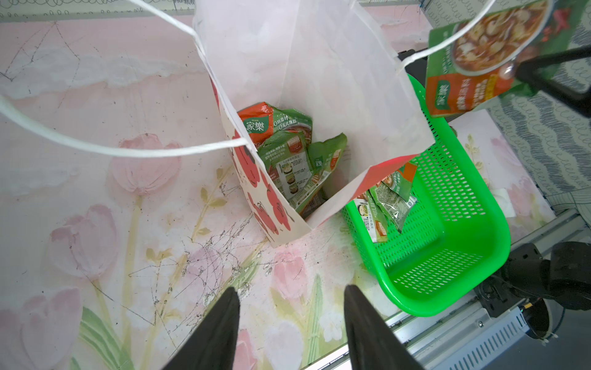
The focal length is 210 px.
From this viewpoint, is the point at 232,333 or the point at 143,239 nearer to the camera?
the point at 232,333

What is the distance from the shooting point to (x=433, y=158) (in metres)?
0.43

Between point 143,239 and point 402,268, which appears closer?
point 143,239

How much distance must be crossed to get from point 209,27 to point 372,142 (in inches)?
7.61

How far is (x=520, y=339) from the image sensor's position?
39.0 cm

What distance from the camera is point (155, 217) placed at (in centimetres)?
34.0

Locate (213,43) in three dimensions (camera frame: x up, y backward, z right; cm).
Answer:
(13.3, -21.4, -8.0)

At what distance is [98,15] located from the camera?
44.8 centimetres

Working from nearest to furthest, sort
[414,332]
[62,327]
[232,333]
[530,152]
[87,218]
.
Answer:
[232,333]
[62,327]
[87,218]
[414,332]
[530,152]

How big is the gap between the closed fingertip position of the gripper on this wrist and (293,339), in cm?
29.2

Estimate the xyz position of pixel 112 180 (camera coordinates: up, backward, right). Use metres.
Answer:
(-0.001, -0.345, -0.298)

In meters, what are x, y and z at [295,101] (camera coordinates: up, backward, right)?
(0.118, -0.335, 0.007)

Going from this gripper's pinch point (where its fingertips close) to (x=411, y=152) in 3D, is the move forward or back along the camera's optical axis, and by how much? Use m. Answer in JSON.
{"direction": "forward", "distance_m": 0.072}

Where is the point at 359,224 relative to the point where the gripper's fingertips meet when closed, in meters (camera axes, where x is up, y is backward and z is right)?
(-0.010, -0.204, 0.098)

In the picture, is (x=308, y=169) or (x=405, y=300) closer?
(x=405, y=300)

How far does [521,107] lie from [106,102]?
101.1 centimetres

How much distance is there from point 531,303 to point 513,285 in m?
0.07

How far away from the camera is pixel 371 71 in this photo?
0.20 m

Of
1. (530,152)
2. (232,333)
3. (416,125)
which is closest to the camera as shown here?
(232,333)

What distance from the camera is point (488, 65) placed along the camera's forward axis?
0.848 feet

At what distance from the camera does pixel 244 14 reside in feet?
0.67

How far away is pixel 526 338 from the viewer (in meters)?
0.39

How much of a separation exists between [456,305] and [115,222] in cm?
61.4

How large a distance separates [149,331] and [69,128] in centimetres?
34.4

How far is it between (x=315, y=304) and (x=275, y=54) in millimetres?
360

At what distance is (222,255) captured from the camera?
342mm

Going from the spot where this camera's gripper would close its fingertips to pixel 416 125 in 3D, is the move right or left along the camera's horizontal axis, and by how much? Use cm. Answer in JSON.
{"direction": "right", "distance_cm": 9.9}
